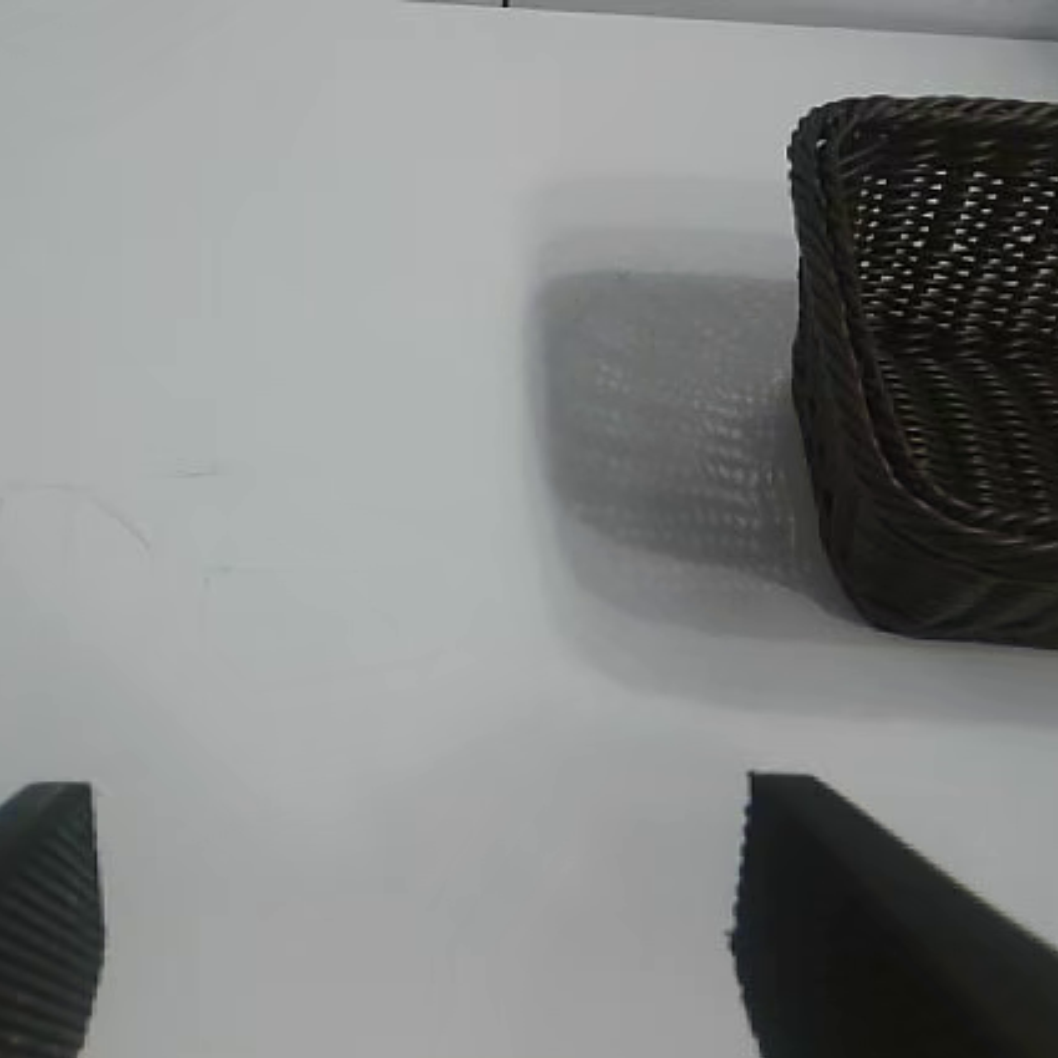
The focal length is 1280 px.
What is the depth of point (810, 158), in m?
0.43
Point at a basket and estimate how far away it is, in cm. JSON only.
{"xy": [1004, 347], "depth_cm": 52.0}
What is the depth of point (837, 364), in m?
0.39
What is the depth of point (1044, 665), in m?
0.43
